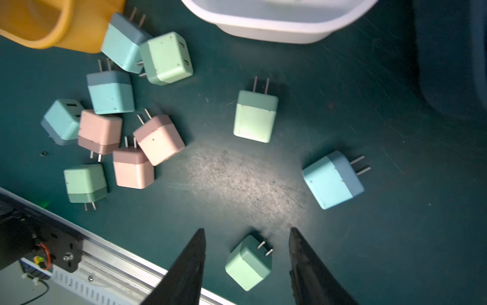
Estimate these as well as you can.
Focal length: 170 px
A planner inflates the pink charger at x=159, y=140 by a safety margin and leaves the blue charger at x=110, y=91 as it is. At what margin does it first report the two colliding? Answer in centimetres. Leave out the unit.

2.2

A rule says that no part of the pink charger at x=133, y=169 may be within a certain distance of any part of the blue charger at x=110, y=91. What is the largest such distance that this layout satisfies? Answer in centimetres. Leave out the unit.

2.9

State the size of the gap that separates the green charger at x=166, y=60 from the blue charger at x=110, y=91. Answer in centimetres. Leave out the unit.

3.4

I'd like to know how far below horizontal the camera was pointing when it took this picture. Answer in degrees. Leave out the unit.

75

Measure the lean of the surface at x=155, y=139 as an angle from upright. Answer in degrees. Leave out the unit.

85

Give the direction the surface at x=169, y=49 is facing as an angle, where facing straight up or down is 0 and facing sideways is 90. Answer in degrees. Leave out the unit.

3

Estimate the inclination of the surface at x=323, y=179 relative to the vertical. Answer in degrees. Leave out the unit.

83

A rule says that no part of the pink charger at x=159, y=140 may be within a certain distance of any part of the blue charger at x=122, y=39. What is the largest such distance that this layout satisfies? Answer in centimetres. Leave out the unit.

4.6

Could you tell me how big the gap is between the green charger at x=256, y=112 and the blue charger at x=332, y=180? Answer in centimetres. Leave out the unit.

4.8

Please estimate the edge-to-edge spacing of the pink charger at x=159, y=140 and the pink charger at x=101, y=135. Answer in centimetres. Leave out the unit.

3.9

